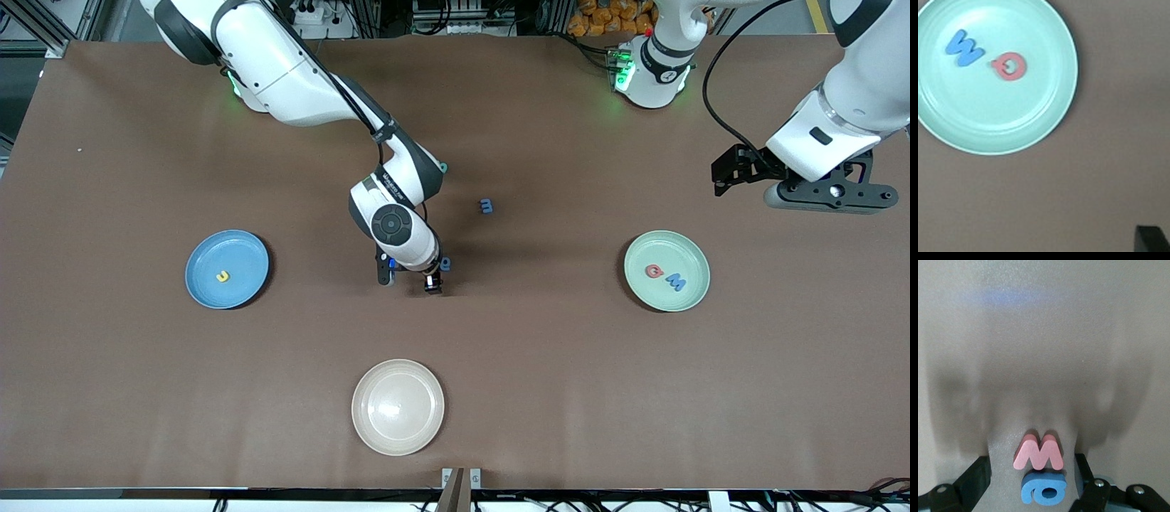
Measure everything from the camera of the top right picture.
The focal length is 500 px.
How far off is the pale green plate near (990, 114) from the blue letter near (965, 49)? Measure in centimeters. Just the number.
8.2

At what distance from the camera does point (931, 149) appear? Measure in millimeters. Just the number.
608

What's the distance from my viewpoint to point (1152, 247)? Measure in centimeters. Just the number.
14.1

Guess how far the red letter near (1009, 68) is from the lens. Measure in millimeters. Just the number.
569

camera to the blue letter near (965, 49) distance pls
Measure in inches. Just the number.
22.1

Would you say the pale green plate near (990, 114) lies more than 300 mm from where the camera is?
Yes.

